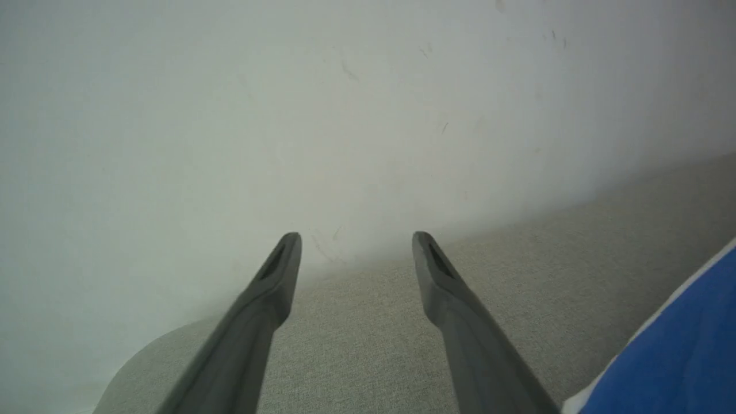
- I want to know how far the spot at (395, 177) is from the camera. Use inches.
= 17.5
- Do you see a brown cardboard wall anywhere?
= No
- At which pixel can you see the white wall, and how far away, in inches?
= (345, 86), 14.1in
